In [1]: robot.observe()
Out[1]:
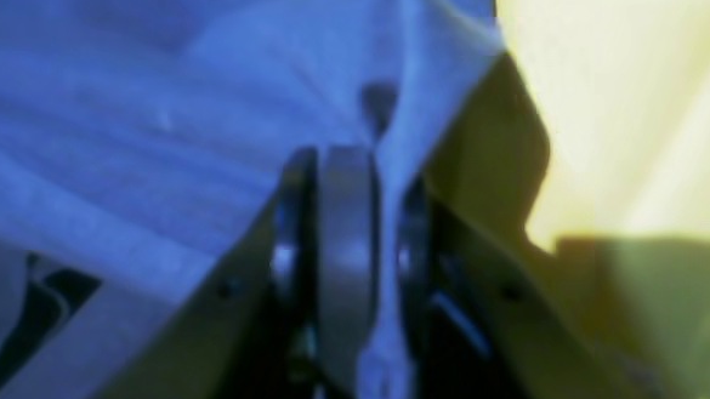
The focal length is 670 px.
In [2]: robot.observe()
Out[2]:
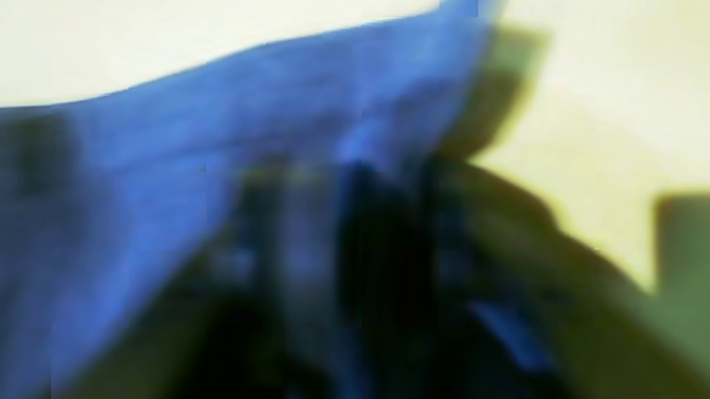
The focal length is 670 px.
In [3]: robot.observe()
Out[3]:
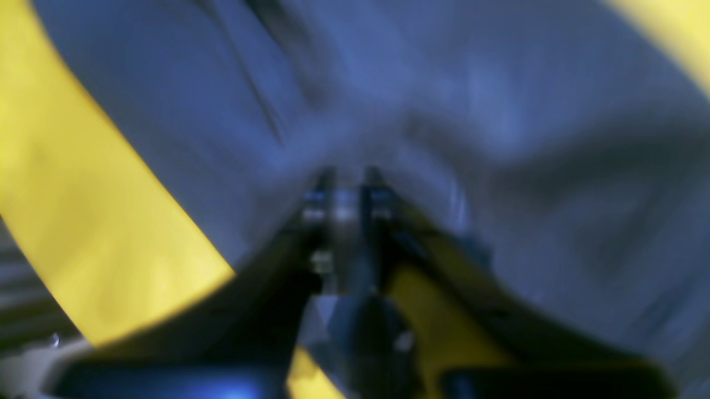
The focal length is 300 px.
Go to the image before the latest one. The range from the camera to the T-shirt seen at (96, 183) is 5.3 inches.
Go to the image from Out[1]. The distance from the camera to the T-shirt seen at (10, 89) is 6.8 inches.
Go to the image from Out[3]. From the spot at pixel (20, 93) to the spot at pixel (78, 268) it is 4.9 inches.
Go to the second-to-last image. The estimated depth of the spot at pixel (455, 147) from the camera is 4.6 inches.
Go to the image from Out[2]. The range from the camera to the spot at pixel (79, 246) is 5.3 inches.
